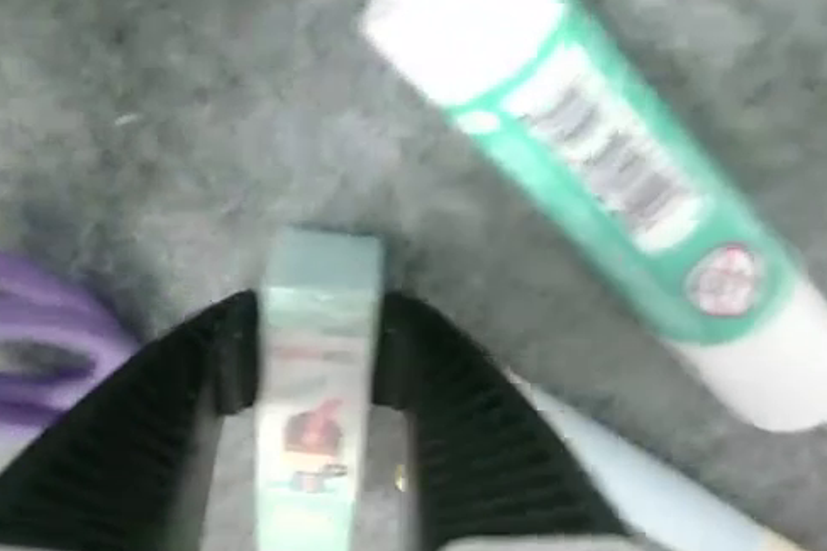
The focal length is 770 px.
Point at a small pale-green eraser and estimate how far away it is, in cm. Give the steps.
Position in the image: (317, 463)
Opposite edges: (259, 391), (369, 402)
Span in pixels = √((369 - 259)² + (402 - 391)²) = 111 px
Physical span ≈ 1.8 cm
Depth = focal length × physical span / span in pixels = 770 × 1.8 / 111 = 12.5 cm
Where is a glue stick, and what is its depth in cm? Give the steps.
Position in the image: (609, 170)
Opposite edges: (567, 235), (684, 129)
Span in pixels = √((684 - 567)² + (235 - 129)²) = 158 px
Physical span ≈ 2.3 cm
Depth = focal length × physical span / span in pixels = 770 × 2.3 / 158 = 11.2 cm
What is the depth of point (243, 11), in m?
0.11
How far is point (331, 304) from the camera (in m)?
0.12
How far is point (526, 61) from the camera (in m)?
0.10
